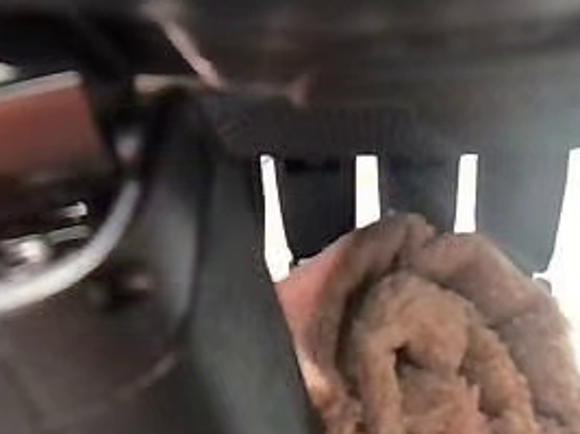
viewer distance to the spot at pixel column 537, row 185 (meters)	0.101
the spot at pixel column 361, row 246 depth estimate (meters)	0.092
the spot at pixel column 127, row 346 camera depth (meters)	0.058
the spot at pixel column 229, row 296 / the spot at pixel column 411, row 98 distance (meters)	0.026
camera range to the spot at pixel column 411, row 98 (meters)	0.065
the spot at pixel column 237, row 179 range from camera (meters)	0.075
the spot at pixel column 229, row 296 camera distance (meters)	0.067
